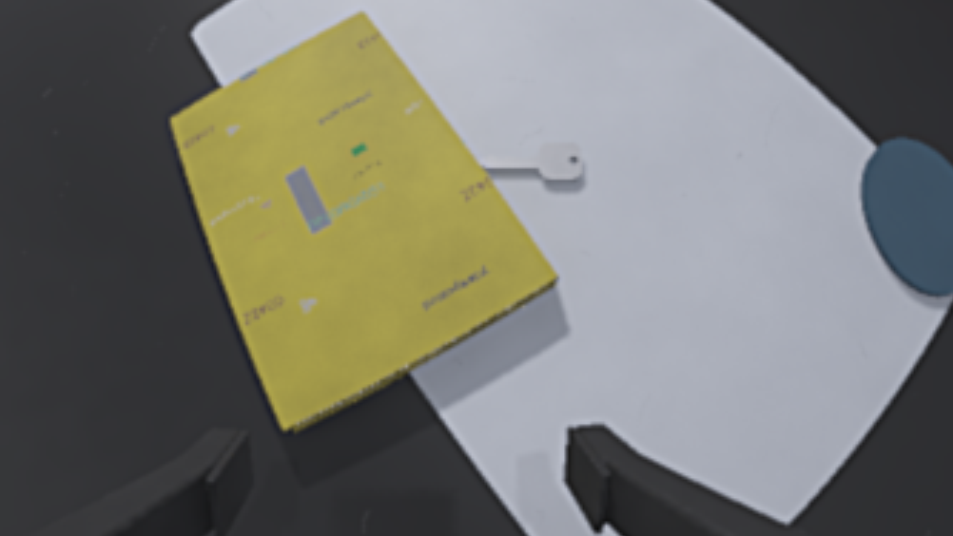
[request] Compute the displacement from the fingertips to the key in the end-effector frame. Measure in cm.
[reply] 6.1 cm right, 8.7 cm up and 10.8 cm forward
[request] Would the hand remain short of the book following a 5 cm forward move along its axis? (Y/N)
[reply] Y
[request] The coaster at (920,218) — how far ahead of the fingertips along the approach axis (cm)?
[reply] 5.5 cm
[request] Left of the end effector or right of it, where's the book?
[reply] left
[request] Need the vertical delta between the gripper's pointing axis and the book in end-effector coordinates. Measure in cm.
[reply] 6.1 cm up
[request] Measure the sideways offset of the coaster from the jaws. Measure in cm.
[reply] 25.5 cm right
